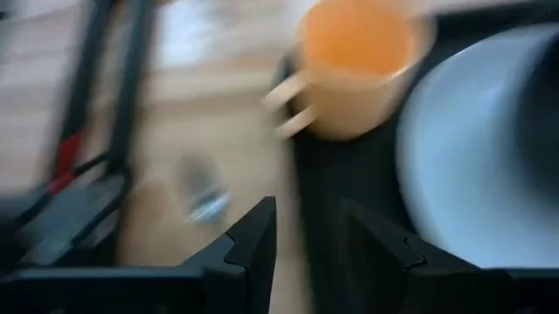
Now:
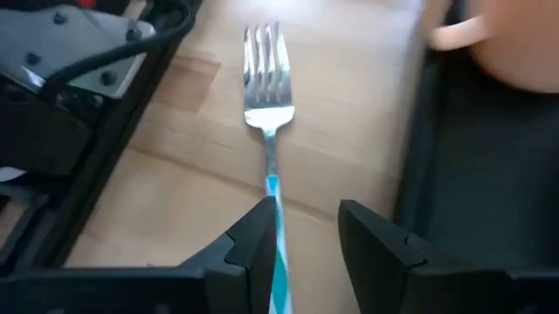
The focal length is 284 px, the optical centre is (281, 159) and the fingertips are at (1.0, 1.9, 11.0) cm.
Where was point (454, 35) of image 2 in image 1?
[295, 125]
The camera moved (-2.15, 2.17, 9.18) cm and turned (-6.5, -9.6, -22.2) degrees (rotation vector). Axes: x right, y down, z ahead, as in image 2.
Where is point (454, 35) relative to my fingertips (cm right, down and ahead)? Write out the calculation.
In image 1: (295, 125)
Lens distortion: small
Without the rotation = (295, 125) rotated by (6.5, 9.6, 22.2) degrees = (362, 109)
Disparity in x = 362 − 454 = -92 px
Pixels from centre = 362 − 281 = 81 px
Depth = (focal length × move right − pixels from centre × move ahead) / disparity = (284 × (-2.15) − 81 × 9.18) / (-92) = (-610.6 − 743.58) / (-92) = -1354.18 / (-92) = 14.7 cm
Right of the camera ≈ 9.0 cm
Down from the camera ≈ -6.6 cm
Offset = (right, down, depth) − fingertips = (9.0, -6.6, 14.7) − (1.0, 1.9, 11.0) = (8.0, -8.5, 3.7) cm
Would the fingertips close on that exact spot? no
